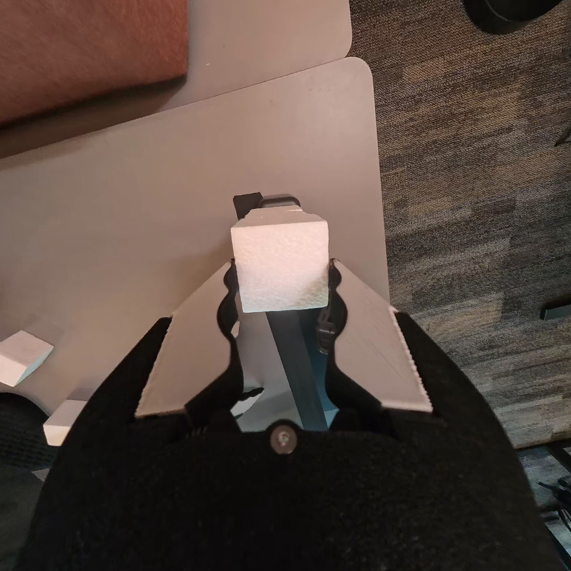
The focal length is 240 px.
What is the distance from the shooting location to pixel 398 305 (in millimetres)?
1298

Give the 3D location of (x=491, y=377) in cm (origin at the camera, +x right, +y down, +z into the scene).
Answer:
(133.0, 59.3, 155.0)

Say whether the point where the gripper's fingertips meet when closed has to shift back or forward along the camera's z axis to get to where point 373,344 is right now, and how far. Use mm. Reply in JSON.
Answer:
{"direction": "back", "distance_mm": 73}

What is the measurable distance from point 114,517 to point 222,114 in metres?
0.33

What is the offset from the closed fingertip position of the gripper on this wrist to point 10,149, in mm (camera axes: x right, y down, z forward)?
(-324, -146, 130)

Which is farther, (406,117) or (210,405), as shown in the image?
(406,117)

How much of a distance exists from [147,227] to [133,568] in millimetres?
343

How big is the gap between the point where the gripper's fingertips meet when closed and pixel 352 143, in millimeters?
225

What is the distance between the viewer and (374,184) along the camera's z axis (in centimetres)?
31.1

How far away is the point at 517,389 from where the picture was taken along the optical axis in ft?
5.27

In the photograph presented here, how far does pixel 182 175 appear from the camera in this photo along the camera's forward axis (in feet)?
0.96

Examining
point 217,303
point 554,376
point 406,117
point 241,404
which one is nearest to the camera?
point 217,303

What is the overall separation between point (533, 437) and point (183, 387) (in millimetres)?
2836

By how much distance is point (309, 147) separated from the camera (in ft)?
0.95

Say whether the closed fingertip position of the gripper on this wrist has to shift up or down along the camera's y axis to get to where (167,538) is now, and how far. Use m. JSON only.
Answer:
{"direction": "down", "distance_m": 0.055}

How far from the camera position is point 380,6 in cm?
81.7

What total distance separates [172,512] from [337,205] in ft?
1.07

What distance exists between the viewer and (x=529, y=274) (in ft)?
4.16

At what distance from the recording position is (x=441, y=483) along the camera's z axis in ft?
0.15

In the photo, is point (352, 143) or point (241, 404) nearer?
point (352, 143)

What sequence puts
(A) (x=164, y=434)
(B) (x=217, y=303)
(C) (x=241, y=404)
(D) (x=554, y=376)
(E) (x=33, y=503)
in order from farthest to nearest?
(D) (x=554, y=376)
(E) (x=33, y=503)
(C) (x=241, y=404)
(B) (x=217, y=303)
(A) (x=164, y=434)

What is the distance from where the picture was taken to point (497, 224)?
3.771 feet

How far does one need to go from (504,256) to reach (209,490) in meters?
1.64

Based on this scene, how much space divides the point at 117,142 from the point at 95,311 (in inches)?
9.40

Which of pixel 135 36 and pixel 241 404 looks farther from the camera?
pixel 241 404

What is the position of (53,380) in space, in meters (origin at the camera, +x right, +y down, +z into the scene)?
(-0.392, 0.161, 0.404)

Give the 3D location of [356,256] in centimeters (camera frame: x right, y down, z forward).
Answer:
(10.3, -4.2, 34.9)
